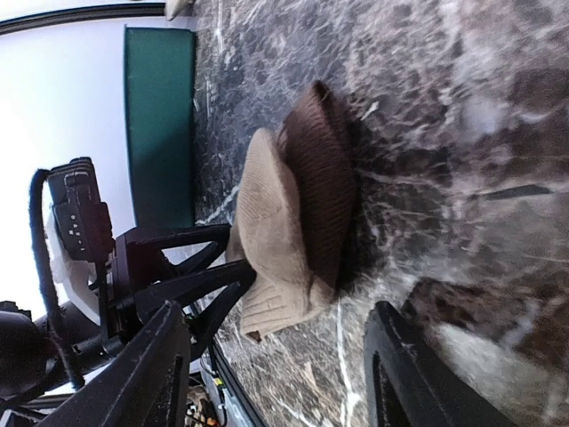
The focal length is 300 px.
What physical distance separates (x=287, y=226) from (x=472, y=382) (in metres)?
0.073

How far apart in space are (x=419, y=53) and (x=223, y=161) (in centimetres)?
20.2

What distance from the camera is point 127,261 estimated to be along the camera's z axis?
184 millimetres

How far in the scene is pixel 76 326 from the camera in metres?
0.166

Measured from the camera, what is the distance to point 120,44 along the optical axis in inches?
25.12

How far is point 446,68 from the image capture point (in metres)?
0.062

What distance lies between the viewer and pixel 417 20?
0.066 metres

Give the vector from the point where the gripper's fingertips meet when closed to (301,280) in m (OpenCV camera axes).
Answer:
(0.008, -0.008, 0.019)

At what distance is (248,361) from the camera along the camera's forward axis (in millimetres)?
271

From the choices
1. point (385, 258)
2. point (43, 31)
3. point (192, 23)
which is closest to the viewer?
point (385, 258)

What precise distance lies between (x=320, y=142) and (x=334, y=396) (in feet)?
0.395

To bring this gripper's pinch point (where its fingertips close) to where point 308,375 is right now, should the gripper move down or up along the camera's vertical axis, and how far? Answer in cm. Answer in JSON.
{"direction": "down", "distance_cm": 6.3}

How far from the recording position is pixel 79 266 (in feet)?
0.490

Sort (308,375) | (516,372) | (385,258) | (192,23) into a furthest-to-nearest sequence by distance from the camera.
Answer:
(192,23) > (308,375) > (385,258) > (516,372)

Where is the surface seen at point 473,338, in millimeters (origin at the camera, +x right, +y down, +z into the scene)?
(52, 33, 64)

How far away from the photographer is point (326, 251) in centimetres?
10.1

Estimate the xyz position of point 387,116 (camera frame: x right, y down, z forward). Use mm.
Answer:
(34, -30, 85)

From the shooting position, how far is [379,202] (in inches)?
3.71

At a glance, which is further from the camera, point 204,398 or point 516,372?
point 204,398

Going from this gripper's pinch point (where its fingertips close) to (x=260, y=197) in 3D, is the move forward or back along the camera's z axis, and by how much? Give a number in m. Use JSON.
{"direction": "forward", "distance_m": 0.024}

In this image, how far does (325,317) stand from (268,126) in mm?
103

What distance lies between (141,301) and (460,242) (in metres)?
0.160

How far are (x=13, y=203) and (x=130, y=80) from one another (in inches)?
22.18

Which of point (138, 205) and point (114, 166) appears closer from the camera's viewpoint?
point (138, 205)

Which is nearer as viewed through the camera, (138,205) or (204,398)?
(138,205)

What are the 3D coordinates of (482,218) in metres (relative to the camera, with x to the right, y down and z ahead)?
(0.049, 0.001, 0.061)

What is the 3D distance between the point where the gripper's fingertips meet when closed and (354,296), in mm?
43
